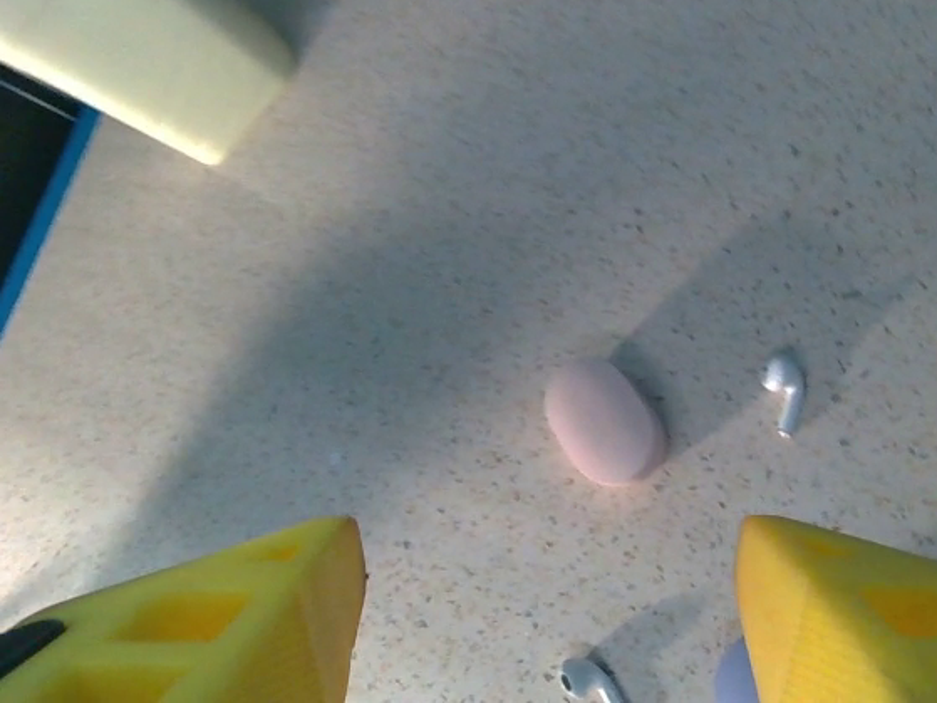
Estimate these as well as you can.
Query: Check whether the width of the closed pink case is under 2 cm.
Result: No.
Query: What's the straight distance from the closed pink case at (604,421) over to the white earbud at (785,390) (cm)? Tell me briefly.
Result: About 7.6 cm, straight-line.
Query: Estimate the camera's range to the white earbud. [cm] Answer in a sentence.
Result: The white earbud sits about 26.9 cm away.
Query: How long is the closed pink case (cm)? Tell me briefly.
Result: Maybe 6.0 cm.
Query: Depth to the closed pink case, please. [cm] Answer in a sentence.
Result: The depth is 27.9 cm.
